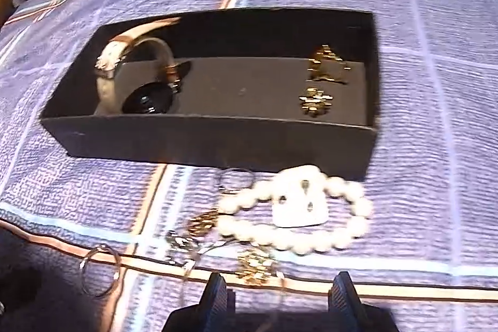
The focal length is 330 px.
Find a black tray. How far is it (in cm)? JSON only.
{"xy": [218, 146], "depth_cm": 16.4}
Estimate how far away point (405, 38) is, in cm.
21.4
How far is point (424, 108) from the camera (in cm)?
18.3
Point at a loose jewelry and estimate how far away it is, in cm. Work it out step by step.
Position in the image: (295, 214)
Opposite edges: (299, 166), (300, 227)
Span in the image = √((300 − 299)² + (227 − 166)²) = 61 px
True span ≈ 2.9 cm
Distance from the camera = focal length × true span / span in the image = 330 × 2.9 / 61 = 15.7 cm
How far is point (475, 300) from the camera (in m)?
0.129
